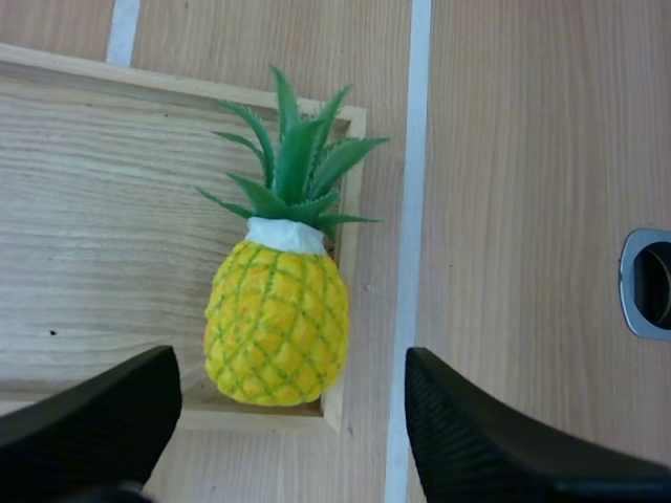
* **which farther pixel (199,348) or pixel (509,290):** pixel (509,290)
* **pixel (90,149) z distance from camera:** 20 cm
* **pixel (234,425) z-depth:** 18 cm
* **Euclidean pixel (509,290)–pixel (90,149):** 23 cm
